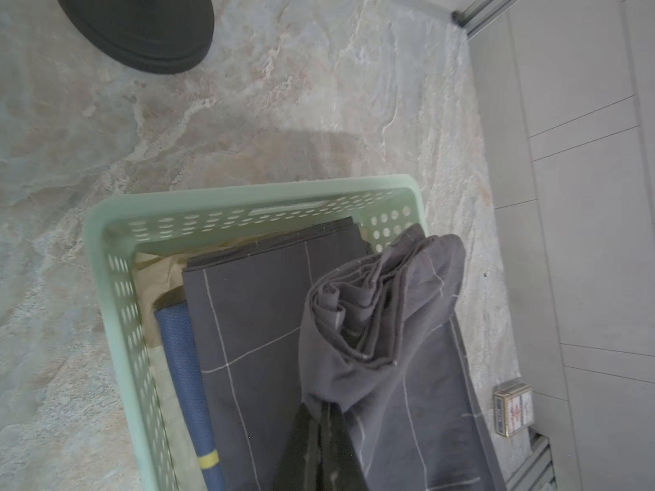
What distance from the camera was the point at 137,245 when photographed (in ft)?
0.68

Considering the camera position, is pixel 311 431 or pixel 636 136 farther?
pixel 636 136

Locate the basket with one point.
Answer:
[238,191]

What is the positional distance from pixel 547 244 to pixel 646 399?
0.24m

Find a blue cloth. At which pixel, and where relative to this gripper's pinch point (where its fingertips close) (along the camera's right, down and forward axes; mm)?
(182,360), offset (-98, 21, 91)

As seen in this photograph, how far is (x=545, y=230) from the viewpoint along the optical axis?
0.47 metres

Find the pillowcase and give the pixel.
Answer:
[382, 314]

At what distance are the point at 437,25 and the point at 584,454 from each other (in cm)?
70.4

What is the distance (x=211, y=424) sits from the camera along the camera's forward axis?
0.18 meters

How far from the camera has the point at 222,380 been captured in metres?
0.18

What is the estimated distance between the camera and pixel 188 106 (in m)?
0.24

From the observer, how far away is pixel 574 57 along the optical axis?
16.49 inches

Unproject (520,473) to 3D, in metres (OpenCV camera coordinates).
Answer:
(0.321, 0.354, 0.449)

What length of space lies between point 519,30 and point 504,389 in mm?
547

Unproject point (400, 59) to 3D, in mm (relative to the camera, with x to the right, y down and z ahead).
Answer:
(99, -239, 381)

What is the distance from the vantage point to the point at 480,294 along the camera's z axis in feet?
1.42

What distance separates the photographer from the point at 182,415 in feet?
0.62

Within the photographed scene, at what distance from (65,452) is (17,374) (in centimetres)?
5.8

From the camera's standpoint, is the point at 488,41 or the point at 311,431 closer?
the point at 311,431
